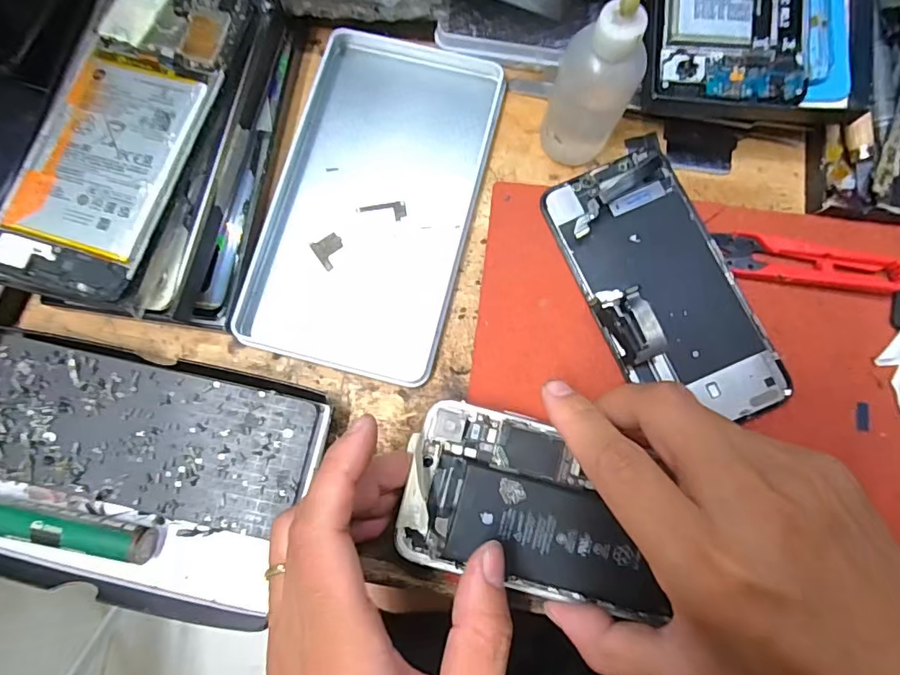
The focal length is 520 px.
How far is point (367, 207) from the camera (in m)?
0.27
